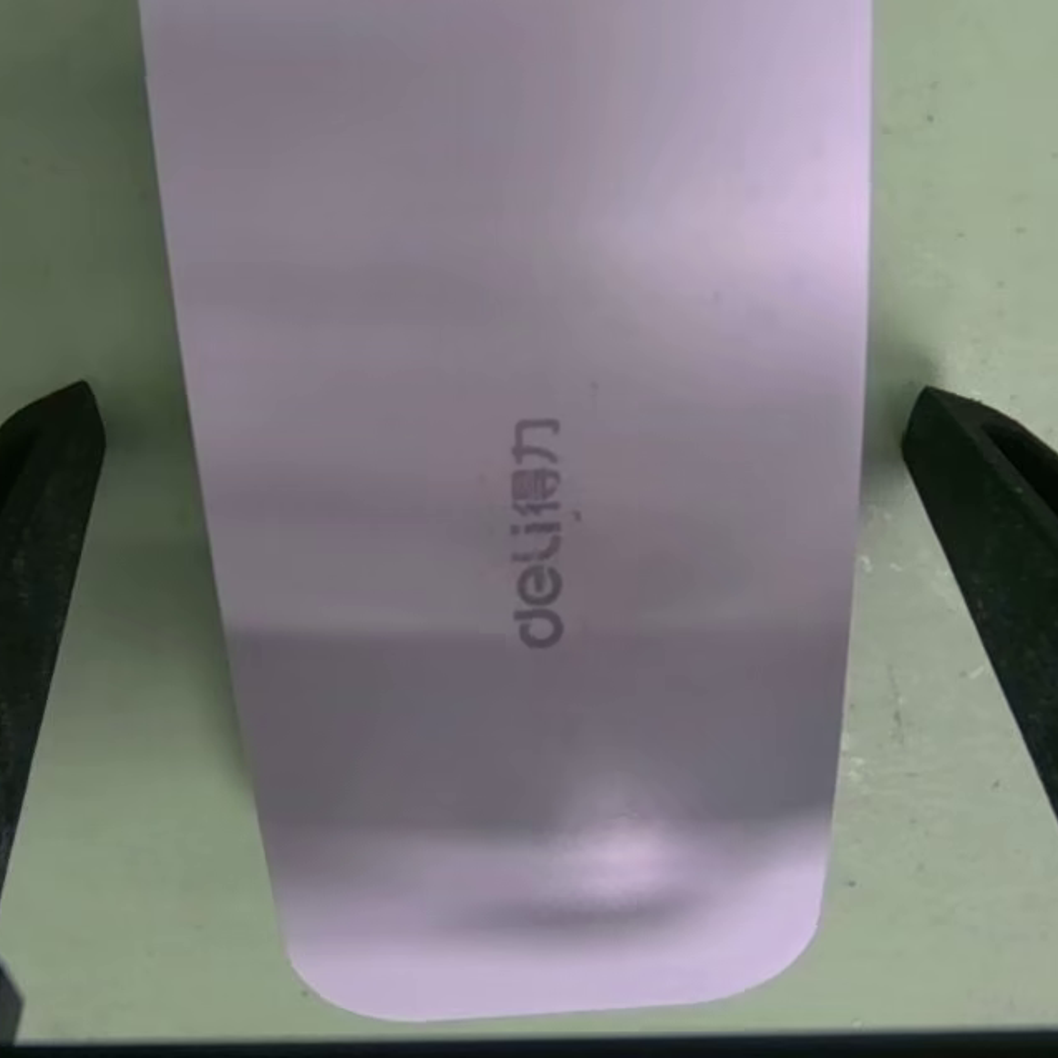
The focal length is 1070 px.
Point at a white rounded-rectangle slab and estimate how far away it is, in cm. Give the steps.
Position in the image: (511, 65)
Endpoints: (196, 441), (859, 441)
Apparent size = 859 - 196 = 663 px
True size ≈ 5.9 cm
Depth = focal length · true size / apparent size = 1070 · 5.9 / 663 = 9.5 cm
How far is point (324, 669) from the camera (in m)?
0.102
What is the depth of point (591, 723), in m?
0.104
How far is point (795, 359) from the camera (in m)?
0.093
